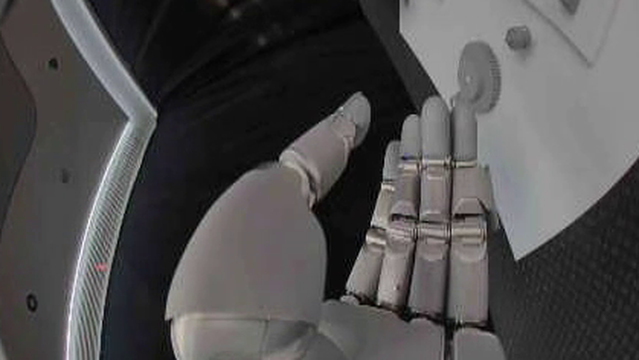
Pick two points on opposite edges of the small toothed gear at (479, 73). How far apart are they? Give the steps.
True span ≈ 5.9 cm
Edge pixels: (479, 41), (479, 112)
Apparent span = 112 - 41 = 71 px
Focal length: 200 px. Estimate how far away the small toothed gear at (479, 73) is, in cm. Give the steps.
Distance = focal length × true span / apparent span = 200 × 5.9 / 71 = 16.6 cm
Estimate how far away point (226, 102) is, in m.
1.179
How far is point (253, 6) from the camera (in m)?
1.079
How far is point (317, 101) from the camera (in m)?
0.975
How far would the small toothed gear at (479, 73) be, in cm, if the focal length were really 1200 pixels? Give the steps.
Distance = focal length × true span / apparent span = 1200 × 5.9 / 71 = 99.7 cm
